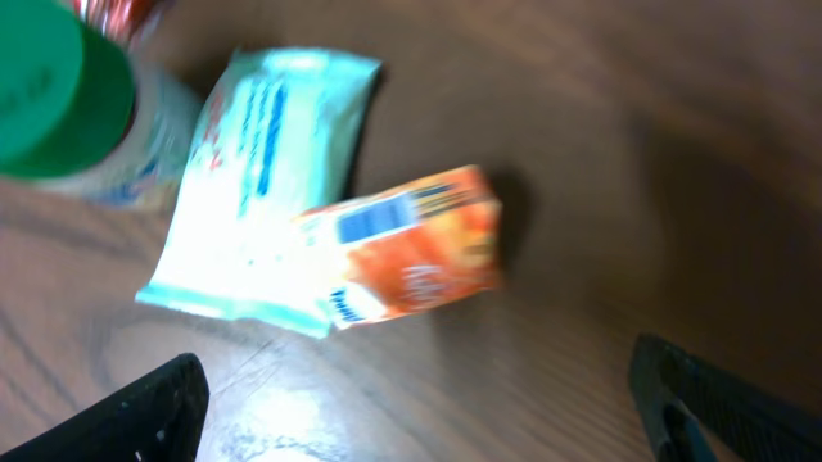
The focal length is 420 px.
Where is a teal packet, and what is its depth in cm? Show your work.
Location: (280, 117)
Opposite edges: (232, 318), (283, 49)
Span in pixels = √((283 − 232)² + (318 − 49)²) = 274 px
Actual span ≈ 12.7 cm
Distance from the camera = focal length × actual span / span in pixels = 420 × 12.7 / 274 = 19.5 cm
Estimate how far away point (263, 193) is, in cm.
17.6
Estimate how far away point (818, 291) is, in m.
0.17
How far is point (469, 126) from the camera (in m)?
0.20
